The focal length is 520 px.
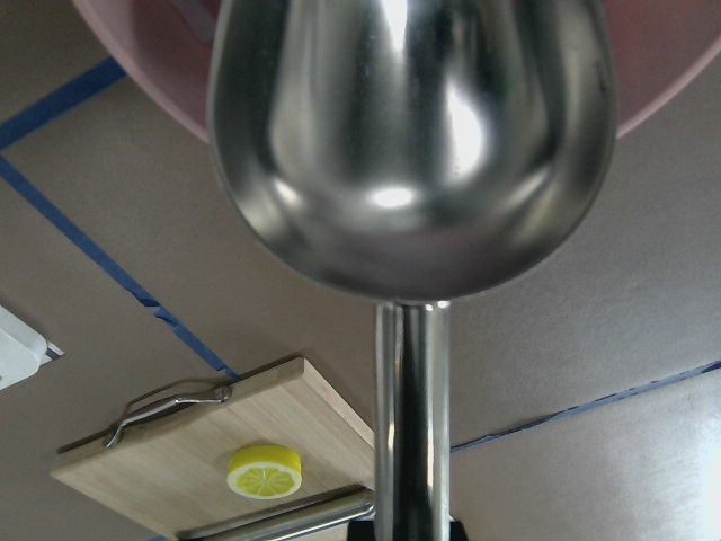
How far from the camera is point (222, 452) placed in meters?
0.42

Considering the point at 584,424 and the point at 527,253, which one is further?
the point at 584,424

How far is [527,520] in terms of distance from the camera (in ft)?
1.90

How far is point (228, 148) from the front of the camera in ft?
0.39

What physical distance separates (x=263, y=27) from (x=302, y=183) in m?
0.04

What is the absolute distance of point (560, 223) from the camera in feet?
0.40

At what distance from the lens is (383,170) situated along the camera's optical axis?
0.379 ft

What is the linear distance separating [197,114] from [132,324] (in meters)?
0.23

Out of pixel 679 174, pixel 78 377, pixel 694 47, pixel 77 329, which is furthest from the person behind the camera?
pixel 78 377

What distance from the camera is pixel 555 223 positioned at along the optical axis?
0.12 metres

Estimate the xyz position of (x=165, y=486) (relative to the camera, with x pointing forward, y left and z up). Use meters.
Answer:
(0.445, 0.168, -0.186)

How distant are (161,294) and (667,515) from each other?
2.010 ft

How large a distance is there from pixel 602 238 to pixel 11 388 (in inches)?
16.48

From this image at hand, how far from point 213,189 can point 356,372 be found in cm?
18.0

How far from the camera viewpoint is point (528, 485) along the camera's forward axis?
52.6cm

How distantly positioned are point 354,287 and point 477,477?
0.46 metres

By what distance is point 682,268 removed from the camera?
34.6 centimetres

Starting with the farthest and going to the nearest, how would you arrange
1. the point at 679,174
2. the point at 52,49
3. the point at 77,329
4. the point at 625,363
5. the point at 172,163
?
the point at 625,363, the point at 77,329, the point at 679,174, the point at 172,163, the point at 52,49

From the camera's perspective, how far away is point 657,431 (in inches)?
18.76

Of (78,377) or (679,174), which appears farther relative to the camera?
(78,377)

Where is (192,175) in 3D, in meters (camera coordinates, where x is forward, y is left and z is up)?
(0.275, 0.090, 0.049)

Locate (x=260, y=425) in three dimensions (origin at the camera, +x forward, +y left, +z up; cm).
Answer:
(39.7, 7.7, -11.9)

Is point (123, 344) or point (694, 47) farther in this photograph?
point (123, 344)
